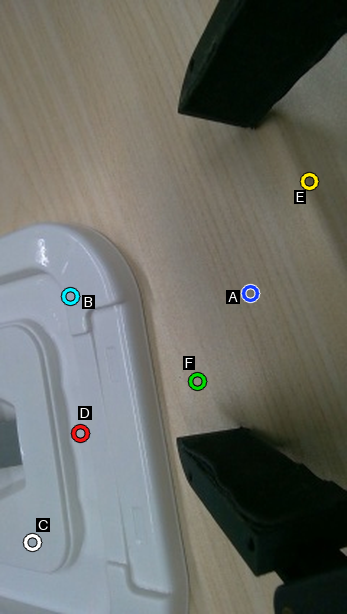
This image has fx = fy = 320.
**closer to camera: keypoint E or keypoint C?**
keypoint E

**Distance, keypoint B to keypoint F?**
2.1 inches

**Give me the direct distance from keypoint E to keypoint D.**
4.6 inches

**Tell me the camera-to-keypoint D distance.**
4.7 inches

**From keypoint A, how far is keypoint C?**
5.1 inches

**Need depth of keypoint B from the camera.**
4.5 inches

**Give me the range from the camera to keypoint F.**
4.2 inches

